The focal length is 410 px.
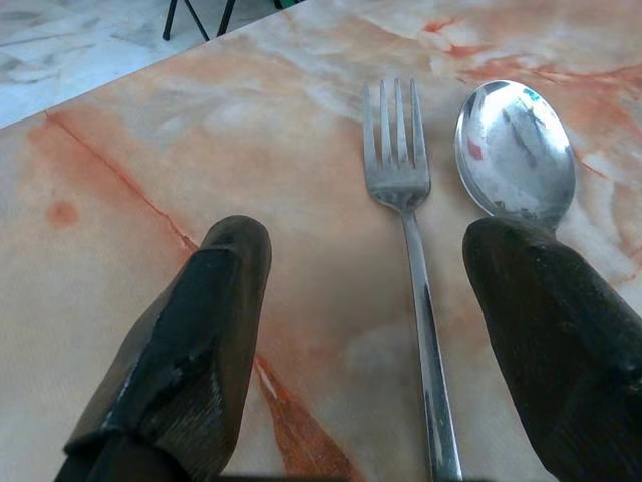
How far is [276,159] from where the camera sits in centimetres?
15.4

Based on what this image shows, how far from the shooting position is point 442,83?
172 millimetres

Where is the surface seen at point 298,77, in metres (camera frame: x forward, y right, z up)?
(0.180, -0.010, 0.071)

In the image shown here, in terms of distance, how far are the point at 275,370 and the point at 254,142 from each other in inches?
3.52

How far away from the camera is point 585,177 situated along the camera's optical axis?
14.4cm

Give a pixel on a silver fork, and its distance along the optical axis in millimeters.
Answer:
(402, 172), 144 millimeters

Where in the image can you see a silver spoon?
(514, 151)

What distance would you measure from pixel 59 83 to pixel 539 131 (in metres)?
1.547

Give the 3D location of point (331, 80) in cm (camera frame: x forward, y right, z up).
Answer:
(17.7, 0.5, 6.9)

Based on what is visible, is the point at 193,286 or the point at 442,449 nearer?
the point at 193,286

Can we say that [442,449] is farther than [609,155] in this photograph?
No

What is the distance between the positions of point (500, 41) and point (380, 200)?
0.380 ft

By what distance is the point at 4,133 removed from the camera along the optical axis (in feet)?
0.567

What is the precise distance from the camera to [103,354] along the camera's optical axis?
4.54 inches

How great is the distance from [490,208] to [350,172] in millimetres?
49

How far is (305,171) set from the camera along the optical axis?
15.0 cm

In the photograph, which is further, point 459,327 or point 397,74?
point 397,74

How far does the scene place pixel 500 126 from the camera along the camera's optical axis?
0.132 meters

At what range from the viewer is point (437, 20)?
20.1cm
